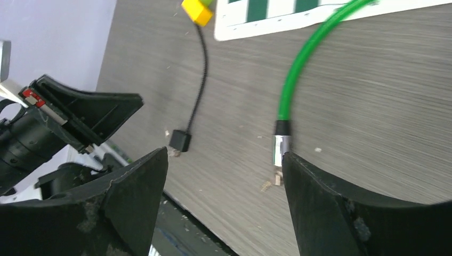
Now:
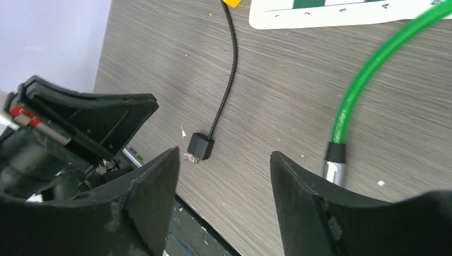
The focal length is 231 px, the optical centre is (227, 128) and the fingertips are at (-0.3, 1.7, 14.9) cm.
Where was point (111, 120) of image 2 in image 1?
[102, 111]
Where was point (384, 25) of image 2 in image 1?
[308, 28]
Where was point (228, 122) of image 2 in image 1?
[202, 118]
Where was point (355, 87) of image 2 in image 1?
[291, 75]
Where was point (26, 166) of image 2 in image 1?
[30, 141]
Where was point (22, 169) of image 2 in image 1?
[27, 143]
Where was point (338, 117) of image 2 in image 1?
[281, 99]
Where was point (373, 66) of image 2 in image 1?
[301, 58]
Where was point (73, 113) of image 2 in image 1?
[71, 102]
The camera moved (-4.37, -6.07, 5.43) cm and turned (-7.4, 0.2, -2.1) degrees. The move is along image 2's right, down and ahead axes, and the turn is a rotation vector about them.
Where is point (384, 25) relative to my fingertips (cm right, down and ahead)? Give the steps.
Same point in image 1: (308, 28)
Lens distortion: small
Without the rotation = (308, 28) rotated by (7.4, -0.2, 2.1) degrees = (317, -6)
Parallax in x = 317 - 384 = -67 px
Pixels from centre = 317 - 227 = 90 px
Depth = (focal length × move right - pixels from centre × move ahead) / parallax = (231 × (-4.37) - 90 × 5.43) / (-67) = (-1009.47 - 488.7) / (-67) = -1498.17 / (-67) = 22.4 cm
Right of the camera ≈ 15.4 cm
Down from the camera ≈ -10.1 cm
From the fingertips = (right, down, depth) - fingertips = (15.4, -10.1, 22.4) - (-0.3, 1.7, 14.9) = (15.7, -11.8, 7.5) cm
If I closed now, would that point be between the fingertips? no
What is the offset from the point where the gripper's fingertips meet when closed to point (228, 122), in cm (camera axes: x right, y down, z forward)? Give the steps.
Same point in image 1: (202, 118)
Lens distortion: small
Without the rotation = (202, 118) rotated by (7.4, -0.2, 2.1) degrees = (202, 87)
Parallax in y = 87 - 122 = -35 px
Pixels from centre = 87 - 128 = -41 px
Depth = (focal length × move down - pixels from centre × move ahead) / parallax = (231 × (-6.07) - (-41) × 5.43) / (-35) = (-1402.17 - (-222.63)) / (-35) = -1179.54 / (-35) = 33.7 cm
Right of the camera = (x - centre x) × depth / focal length = (228 - 227) × 33.7 / 231 = 0.1 cm
Down from the camera = (y - centre y) × depth / focal length = (122 - 128) × 33.7 / 231 = -0.9 cm
From the fingertips = (right, down, depth) - fingertips = (0.1, -0.9, 33.7) - (-0.3, 1.7, 14.9) = (0.4, -2.6, 18.8) cm
If I closed now, would that point be between the fingertips? no
